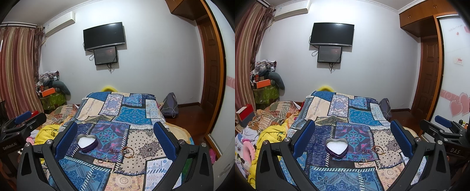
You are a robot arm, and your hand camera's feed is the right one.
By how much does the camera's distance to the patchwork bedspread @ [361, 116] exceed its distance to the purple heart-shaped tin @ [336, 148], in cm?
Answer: Looks like 45.8 cm.
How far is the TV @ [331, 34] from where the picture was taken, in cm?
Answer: Depth: 124.0 cm.
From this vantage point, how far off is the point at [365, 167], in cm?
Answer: Roughly 26.1 cm from the viewpoint.
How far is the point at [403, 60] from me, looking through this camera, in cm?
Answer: Its depth is about 168.4 cm.
